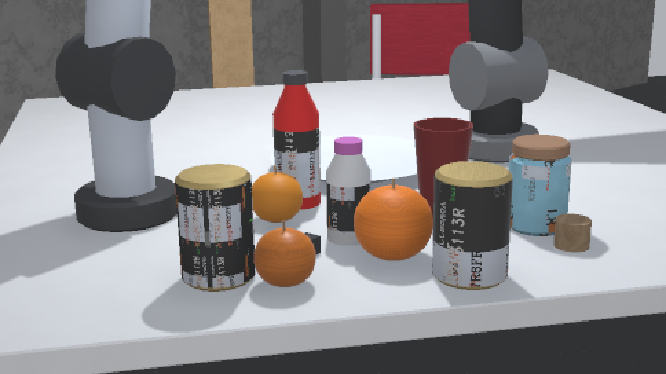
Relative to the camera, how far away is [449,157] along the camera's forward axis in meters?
1.021

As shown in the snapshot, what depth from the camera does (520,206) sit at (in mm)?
993

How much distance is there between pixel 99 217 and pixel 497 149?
564mm

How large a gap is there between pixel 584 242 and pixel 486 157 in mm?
343

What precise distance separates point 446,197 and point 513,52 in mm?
484

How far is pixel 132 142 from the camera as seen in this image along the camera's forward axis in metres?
1.026

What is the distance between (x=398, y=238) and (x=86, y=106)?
1.315 ft

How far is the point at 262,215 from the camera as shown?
1.034m

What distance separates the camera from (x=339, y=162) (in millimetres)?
962

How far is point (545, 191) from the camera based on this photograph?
97.7 cm

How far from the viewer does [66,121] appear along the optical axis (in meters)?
1.562

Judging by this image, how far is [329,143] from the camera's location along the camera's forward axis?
1.341 metres

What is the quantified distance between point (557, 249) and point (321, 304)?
11.15 inches

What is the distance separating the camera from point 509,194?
2.790 feet

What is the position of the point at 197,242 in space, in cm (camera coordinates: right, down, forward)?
(-12.9, 5.3, 85.1)

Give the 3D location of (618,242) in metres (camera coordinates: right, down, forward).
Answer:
(0.309, 0.060, 0.979)

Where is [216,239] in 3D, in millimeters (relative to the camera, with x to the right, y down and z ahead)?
(-110, 50, 848)
